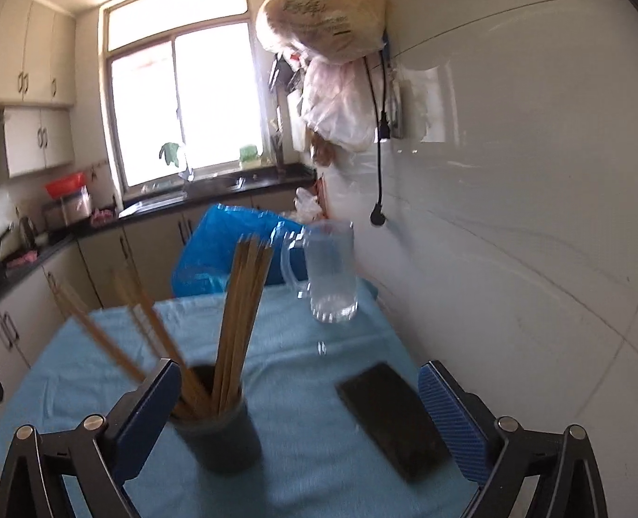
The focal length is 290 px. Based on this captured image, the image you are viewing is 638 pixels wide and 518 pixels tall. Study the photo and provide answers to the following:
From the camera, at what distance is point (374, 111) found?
0.560 metres

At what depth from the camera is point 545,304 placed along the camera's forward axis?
0.801ft

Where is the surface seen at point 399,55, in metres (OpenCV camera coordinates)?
(0.153, -0.374, 0.416)

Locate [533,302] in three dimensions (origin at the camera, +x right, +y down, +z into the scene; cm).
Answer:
(25.1, 4.4, 26.2)

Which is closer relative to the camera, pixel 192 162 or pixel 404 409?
pixel 404 409

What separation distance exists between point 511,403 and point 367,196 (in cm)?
60.7

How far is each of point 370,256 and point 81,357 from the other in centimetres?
76.3

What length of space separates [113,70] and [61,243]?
1.408 meters

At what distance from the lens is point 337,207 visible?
1106 millimetres

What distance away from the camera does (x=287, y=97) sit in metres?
1.560

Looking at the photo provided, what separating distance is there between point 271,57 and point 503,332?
2.016m

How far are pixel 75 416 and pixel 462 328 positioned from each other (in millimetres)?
618

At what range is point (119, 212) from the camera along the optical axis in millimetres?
1483

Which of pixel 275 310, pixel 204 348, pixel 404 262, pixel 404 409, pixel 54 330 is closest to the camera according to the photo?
pixel 404 409

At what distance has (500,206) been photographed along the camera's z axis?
0.302 m

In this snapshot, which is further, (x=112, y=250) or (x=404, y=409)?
(x=112, y=250)

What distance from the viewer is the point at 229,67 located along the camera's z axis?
5.288 ft

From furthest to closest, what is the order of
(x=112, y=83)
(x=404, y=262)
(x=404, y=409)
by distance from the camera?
(x=112, y=83)
(x=404, y=262)
(x=404, y=409)

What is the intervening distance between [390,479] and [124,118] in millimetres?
2386

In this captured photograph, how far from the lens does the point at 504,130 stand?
262 millimetres

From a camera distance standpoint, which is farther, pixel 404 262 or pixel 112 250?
pixel 112 250

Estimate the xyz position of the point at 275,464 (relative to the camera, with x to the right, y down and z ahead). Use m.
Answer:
(-0.041, 0.207, 0.235)

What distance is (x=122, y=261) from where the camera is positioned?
4.422 ft
